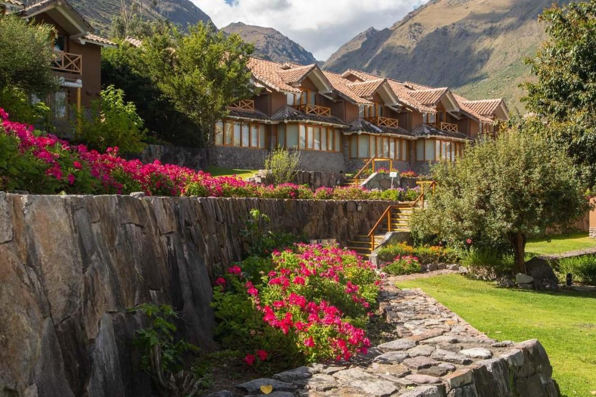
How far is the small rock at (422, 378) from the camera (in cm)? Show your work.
Opposite edges: (404, 378), (440, 380)
Actual span: about 36.4 cm
Span in pixels = sqrt((440 - 404)^2 + (380 - 378)^2) = 36 px
Focal length: about 550 px
Depth = focal length * actual span / span in pixels = 550 * 36.4 / 36 = 556.1 cm
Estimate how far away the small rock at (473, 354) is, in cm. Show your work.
Opposite edges: (458, 352), (492, 354)
Actual span: about 40.4 cm
Span in pixels = sqrt((492 - 458)^2 + (354 - 352)^2) = 34 px
Depth = focal length * actual span / span in pixels = 550 * 40.4 / 34 = 653.5 cm
